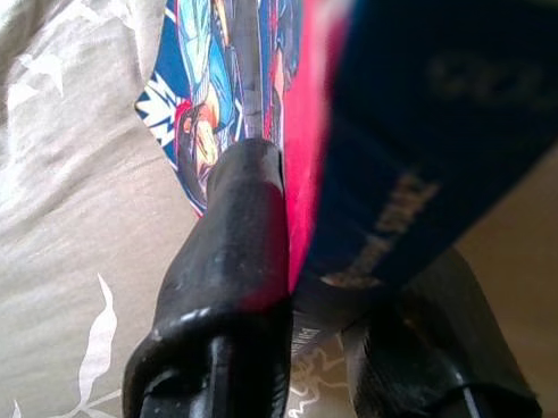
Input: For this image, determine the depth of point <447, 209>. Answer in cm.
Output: 5.9
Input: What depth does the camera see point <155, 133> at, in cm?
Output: 21.7
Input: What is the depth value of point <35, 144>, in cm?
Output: 26.3
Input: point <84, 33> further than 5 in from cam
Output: Yes.
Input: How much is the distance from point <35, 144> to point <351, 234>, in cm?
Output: 25.2
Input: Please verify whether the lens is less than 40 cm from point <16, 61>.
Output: Yes.
